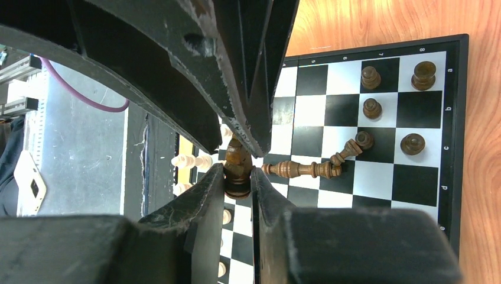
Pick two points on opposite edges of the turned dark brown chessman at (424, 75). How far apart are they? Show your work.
True size ≈ 1.5 cm
Opposite edges: (414, 75), (435, 76)
Apparent size = √((435 − 414)² + (76 − 75)²) = 21 px
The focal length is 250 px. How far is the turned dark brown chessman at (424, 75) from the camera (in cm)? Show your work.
Distance = focal length × true size / apparent size = 250 × 1.5 / 21 = 17.9 cm
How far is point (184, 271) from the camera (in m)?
0.062
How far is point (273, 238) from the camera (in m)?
0.042
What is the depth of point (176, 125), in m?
0.118
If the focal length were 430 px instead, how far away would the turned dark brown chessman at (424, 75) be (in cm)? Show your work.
Distance = focal length × true size / apparent size = 430 × 1.5 / 21 = 30.7 cm
